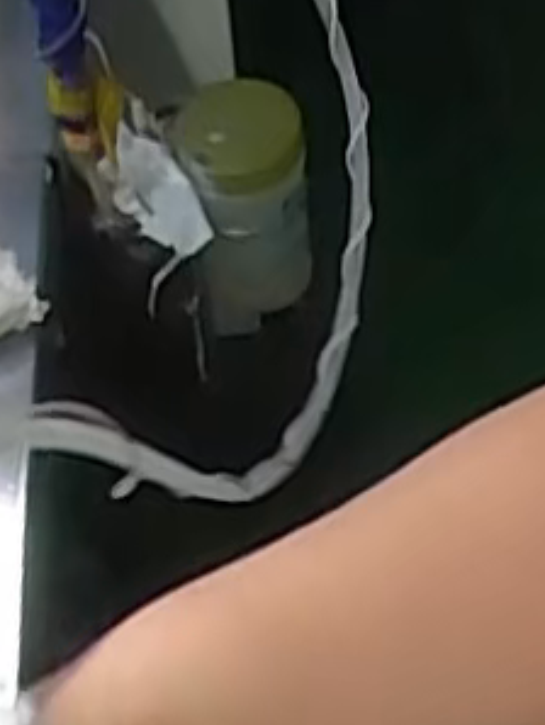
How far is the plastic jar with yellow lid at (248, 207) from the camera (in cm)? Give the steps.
Edge pixels: (202, 85), (257, 328)
True size ≈ 15.4 cm
Size in the image = √((257 − 202)² + (328 − 85)²) = 249 px
Focal length ≈ 1410 px
Depth = focal length × true size / size in the image = 1410 × 15.4 / 249 = 87.2 cm
